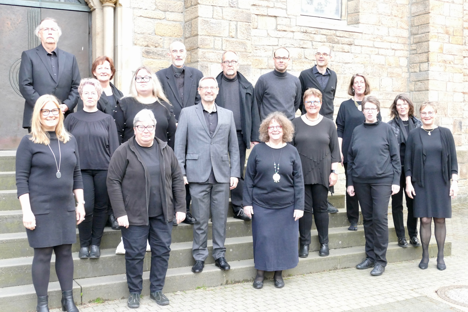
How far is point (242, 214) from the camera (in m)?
6.180
